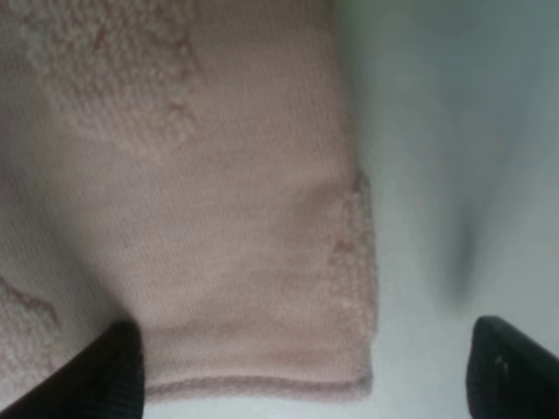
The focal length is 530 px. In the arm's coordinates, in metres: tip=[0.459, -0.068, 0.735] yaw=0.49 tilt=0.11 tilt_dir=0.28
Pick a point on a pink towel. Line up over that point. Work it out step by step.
Pink towel: pixel (183, 189)
Where the gripper would land: (297, 334)
Offset right in the image ≈ -0.024 m
Offset up in the image ≈ 0.039 m
Image right, in the arm's axes = (cos(yaw), sin(yaw)) = (cos(0.49), sin(0.49)) = (0.882, 0.471)
Image up, in the arm's axes = (-sin(yaw), cos(yaw)) = (-0.471, 0.882)
Move = offset right × image right + offset up × image up = -0.024 × (0.882, 0.471) + 0.039 × (-0.471, 0.882) = (-0.040, 0.023) m
New position = tip + move = (0.459, -0.068) + (-0.040, 0.023) = (0.419, -0.045) m
Length of the move = √((-0.040)² + 0.023²) = 0.046 m
Lined up to begin with (within 0.02 m)? 0.046 ≥ 0.02, so no
